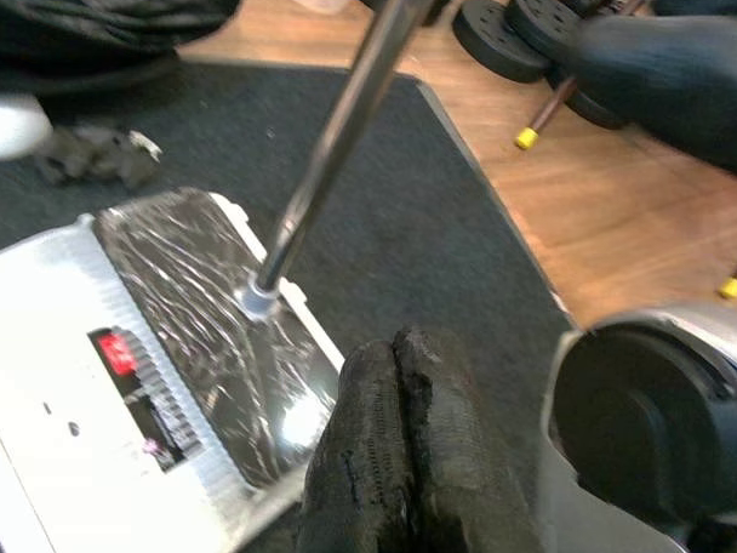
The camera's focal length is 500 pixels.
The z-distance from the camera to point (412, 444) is 7cm.
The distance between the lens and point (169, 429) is 34cm.
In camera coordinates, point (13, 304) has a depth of 34cm.
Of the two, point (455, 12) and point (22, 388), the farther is point (455, 12).
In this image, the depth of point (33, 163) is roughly 40cm.
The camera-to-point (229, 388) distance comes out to 33cm.
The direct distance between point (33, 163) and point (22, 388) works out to 19cm.
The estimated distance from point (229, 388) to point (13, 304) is 16cm.
